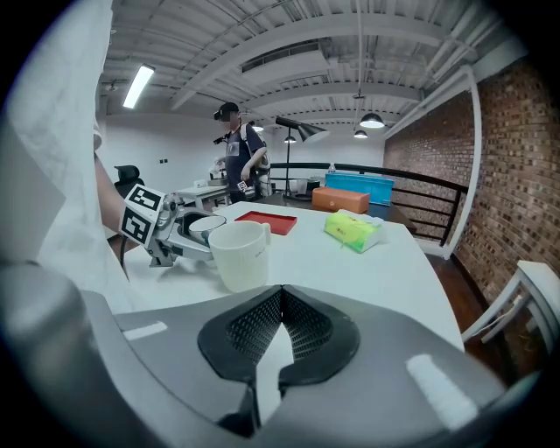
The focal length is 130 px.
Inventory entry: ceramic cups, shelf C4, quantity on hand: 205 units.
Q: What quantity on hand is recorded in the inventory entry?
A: 205 units
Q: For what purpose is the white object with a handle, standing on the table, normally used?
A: Holding and drinking beverages
Q: Work out how far the mug located at (238, 255) is from point (384, 120). Answer in a sentence.
A: The distance of the mug located at (238, 255) from point (384, 120) is about 5.73 m.
Q: What distance is point (388, 136) from the camera at? Answer in a sentence.
A: In camera coordinates, point (388, 136) has a depth of 4.02 m.
Q: What's the depth of point (208, 294) in this frame? Answer in a sentence.
A: The range from the camera to point (208, 294) is 0.20 m.
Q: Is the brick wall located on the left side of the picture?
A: No, the brick wall is not on the left side.
Q: Would you say the mug located at (238, 255) lies more than 0.12 m from where the camera is?
A: yes
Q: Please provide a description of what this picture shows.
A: The picture shows a white table in an indoor space, holding a white mug, a red tray and a yellow-green package, with grippers nearby and a person standing in the background.
